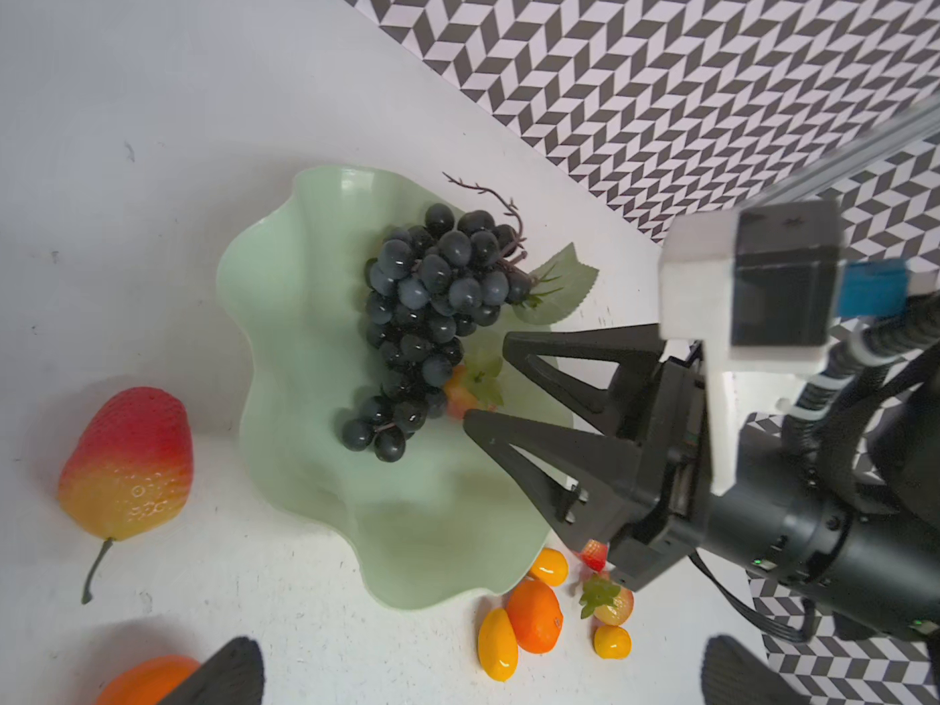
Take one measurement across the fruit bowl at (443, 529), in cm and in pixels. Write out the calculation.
Real size ≈ 19.5 cm
Opposite edges: (294, 182), (431, 604)
Size in the image = √((431 − 294)² + (604 − 182)²) = 444 px
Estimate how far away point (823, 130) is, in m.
0.603
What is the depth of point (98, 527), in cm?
16.0
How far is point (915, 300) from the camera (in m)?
0.128
